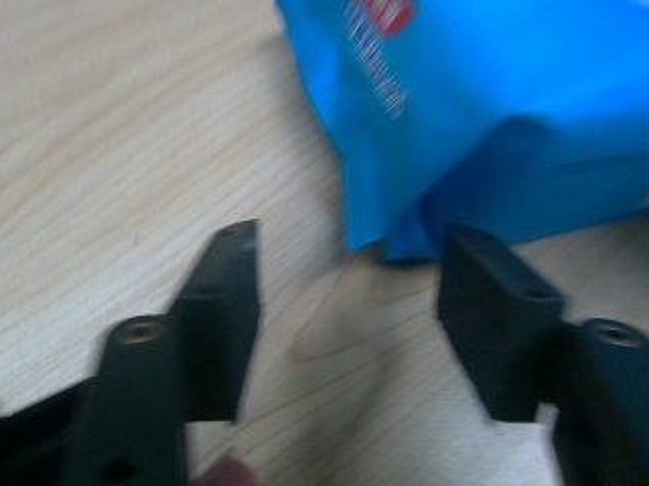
**Question:** Measure the straight-line distance from the surface at (282, 152) to the surface at (572, 108).
**Answer:** 0.091 metres.

**Question:** From where this photo was taken, how far away is the surface at (374, 276)?
**Answer:** 0.130 metres.

**Question:** From where this photo was taken, how far away is the blue wipes pack located at (528, 112)? Answer 'absent' if you can't see it.
**Answer:** 0.083 metres.

